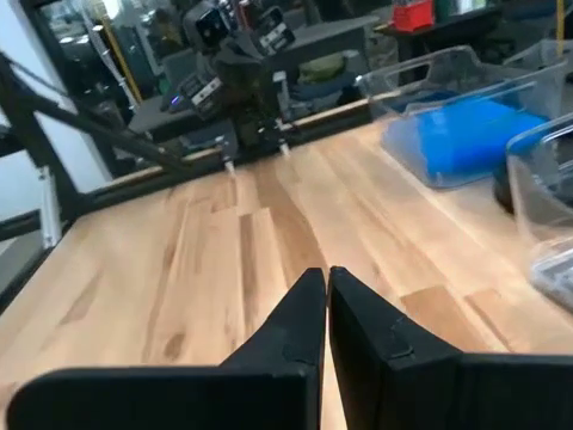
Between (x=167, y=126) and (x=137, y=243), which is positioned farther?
(x=167, y=126)

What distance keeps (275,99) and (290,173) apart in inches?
8.49

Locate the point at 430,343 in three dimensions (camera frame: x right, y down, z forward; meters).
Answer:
(0.024, 0.021, 0.063)

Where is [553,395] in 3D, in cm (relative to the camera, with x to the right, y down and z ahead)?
(2.4, 1.7, 3.5)

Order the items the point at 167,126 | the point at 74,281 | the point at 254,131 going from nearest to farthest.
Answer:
1. the point at 74,281
2. the point at 254,131
3. the point at 167,126

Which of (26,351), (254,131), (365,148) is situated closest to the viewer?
(26,351)

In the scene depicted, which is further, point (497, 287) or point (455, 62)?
point (455, 62)

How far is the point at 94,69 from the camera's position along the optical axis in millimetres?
3396

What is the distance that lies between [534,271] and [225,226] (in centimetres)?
35.5

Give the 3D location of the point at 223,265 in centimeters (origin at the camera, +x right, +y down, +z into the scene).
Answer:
(-7.0, 5.7, 43.5)

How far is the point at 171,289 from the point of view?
0.423 m

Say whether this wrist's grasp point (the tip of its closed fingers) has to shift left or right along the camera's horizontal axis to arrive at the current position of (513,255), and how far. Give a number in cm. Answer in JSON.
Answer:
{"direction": "right", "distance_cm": 18.2}

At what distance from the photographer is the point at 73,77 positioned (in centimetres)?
339.1

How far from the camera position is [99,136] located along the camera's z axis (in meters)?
0.686

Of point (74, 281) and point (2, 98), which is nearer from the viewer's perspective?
point (74, 281)

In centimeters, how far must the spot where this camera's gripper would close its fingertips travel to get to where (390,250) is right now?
28.4

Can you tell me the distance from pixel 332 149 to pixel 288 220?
22.6cm

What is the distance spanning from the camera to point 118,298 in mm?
438

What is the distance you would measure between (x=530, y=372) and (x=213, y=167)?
0.724m

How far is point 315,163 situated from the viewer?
62.7 cm

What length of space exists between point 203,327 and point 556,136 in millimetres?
325

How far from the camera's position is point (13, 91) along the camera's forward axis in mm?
627

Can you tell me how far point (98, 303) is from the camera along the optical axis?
438 mm

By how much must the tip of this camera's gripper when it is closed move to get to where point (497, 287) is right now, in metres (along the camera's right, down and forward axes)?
(0.154, 0.038, 0.190)

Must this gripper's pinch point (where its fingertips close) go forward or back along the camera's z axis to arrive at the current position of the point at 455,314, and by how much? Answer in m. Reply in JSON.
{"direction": "forward", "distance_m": 0.178}

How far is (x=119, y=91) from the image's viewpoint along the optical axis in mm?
3505

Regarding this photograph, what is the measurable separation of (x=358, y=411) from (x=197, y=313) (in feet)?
1.062
